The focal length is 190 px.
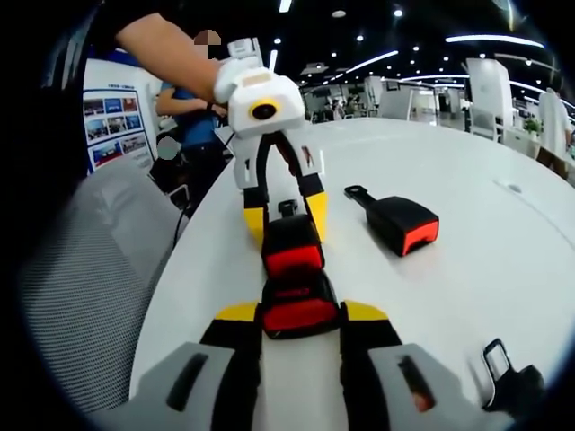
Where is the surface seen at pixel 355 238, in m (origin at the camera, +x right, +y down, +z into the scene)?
(0.062, 0.019, 0.187)

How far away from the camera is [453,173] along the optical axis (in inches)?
10.27

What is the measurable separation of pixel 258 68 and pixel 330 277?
0.202 metres

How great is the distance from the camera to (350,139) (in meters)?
0.622

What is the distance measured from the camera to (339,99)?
5069mm

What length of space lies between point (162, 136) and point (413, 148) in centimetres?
236.1

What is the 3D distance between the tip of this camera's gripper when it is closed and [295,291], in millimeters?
21

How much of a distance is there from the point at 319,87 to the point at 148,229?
6493 mm

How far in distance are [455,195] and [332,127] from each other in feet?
3.198

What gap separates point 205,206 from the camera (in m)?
0.361

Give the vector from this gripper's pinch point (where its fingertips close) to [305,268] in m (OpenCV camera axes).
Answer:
(0.004, -0.026, 0.014)

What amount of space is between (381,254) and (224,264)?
0.162 metres

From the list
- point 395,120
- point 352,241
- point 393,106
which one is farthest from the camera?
point 393,106

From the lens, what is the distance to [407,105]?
3.371ft

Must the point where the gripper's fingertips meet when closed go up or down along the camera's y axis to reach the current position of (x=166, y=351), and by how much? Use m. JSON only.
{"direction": "down", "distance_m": 0.053}

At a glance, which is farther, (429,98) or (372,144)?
(429,98)

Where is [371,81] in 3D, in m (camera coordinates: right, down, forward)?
(2.495, -4.523, 4.586)

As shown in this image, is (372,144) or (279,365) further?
(372,144)

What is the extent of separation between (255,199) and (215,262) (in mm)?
87

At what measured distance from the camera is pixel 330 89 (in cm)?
500.4

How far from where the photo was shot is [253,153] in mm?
192

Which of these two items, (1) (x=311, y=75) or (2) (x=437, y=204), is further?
(1) (x=311, y=75)

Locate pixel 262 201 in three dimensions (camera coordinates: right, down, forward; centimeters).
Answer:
(-3.3, -1.9, 19.3)

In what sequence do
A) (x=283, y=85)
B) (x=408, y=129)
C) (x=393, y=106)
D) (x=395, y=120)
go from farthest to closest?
(x=393, y=106) > (x=395, y=120) > (x=408, y=129) > (x=283, y=85)

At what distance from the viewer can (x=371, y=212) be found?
18.4 centimetres

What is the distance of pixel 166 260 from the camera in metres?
0.247

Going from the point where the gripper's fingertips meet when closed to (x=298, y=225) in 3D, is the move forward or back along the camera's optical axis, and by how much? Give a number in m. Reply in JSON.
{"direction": "forward", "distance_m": 0.051}
